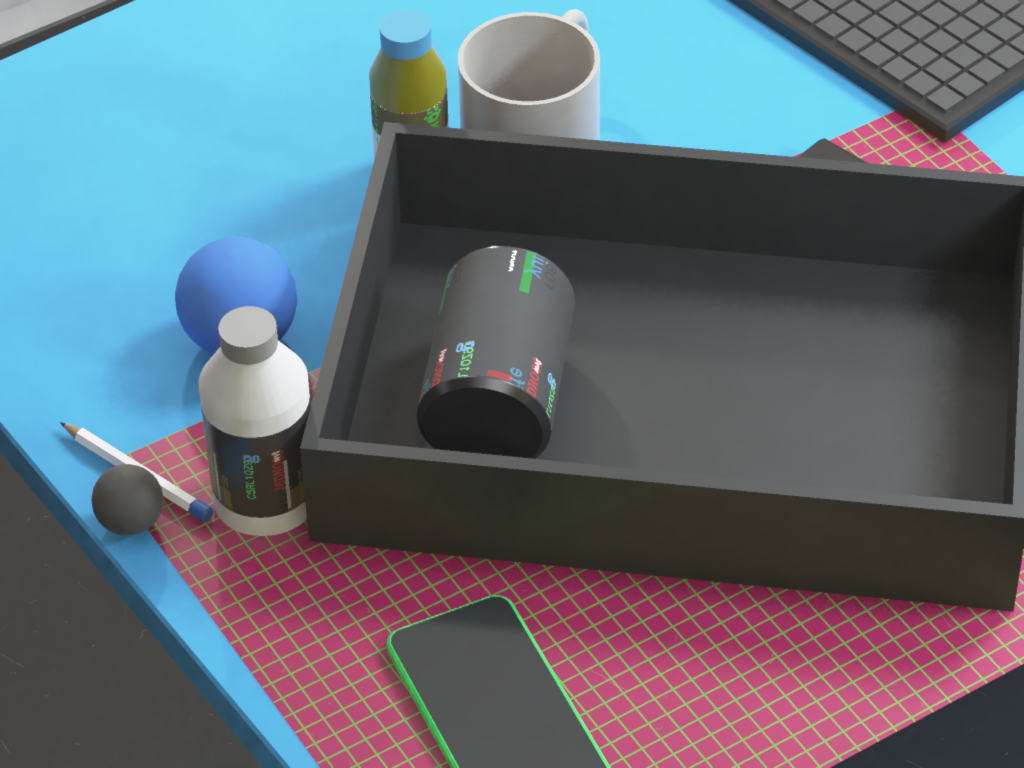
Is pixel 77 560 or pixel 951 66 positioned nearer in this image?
pixel 951 66

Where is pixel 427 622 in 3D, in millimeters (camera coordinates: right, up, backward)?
(-45, -126, -1634)

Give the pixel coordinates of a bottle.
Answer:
(255, 425)

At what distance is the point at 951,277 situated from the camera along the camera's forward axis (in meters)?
1.81

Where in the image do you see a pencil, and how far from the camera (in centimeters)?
(121, 458), 171.7 centimeters

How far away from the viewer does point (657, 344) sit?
1780 millimetres

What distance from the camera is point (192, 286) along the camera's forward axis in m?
1.74

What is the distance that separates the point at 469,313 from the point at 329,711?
0.24 m

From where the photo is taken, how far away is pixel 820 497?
160.1 cm

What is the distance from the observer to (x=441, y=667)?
5.292ft

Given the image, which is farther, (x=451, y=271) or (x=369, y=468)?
(x=451, y=271)

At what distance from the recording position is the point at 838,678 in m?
1.61

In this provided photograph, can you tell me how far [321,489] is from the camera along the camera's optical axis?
1652mm

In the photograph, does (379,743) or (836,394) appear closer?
(379,743)

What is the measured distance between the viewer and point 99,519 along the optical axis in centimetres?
167.3

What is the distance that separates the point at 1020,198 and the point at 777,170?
0.14 m

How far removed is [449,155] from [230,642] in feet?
1.11

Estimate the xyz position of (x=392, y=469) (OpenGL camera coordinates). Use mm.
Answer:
(-63, -45, -1632)

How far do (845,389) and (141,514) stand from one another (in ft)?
1.32
